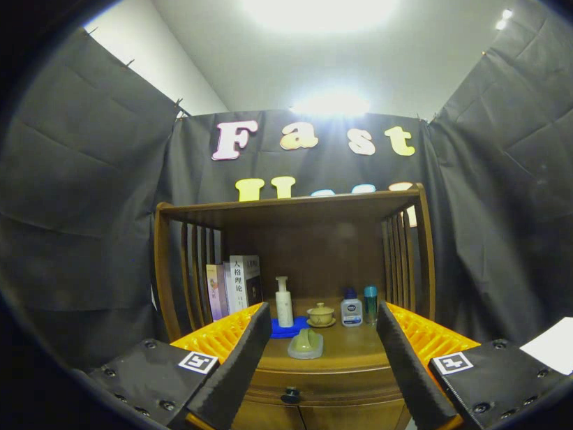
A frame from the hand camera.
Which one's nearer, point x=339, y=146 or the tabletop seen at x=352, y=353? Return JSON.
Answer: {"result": "tabletop seen at x=352, y=353"}
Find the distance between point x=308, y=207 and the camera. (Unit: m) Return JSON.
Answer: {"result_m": 0.45}
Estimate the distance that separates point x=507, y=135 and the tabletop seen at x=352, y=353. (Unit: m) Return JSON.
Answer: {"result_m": 1.19}
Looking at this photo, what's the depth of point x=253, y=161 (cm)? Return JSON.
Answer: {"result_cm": 132}
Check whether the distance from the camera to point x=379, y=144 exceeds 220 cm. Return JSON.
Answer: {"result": false}
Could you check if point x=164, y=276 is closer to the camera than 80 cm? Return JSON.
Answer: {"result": true}
